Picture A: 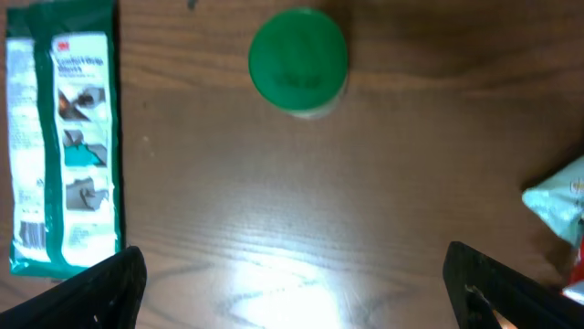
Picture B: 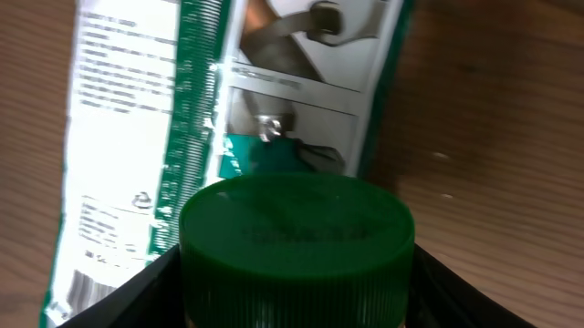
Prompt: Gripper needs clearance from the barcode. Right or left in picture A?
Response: right

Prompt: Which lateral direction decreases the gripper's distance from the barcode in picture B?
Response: left

